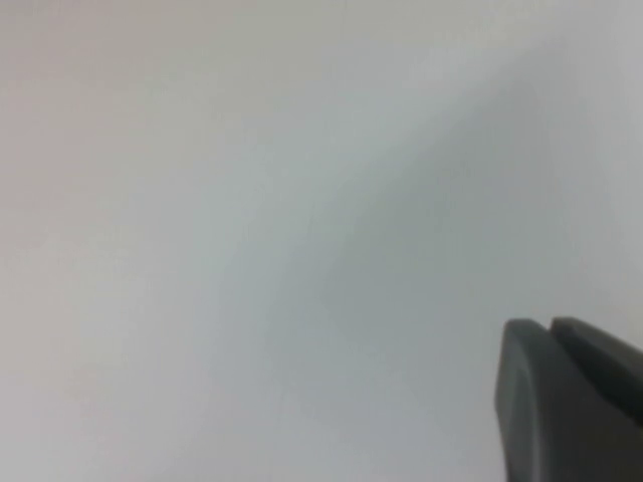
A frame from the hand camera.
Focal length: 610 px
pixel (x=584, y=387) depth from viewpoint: 8.5cm
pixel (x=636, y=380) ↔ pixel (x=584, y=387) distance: 0.9cm
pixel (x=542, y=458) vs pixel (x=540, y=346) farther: pixel (x=540, y=346)
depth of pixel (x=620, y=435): 6.9cm
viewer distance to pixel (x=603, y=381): 9.1cm
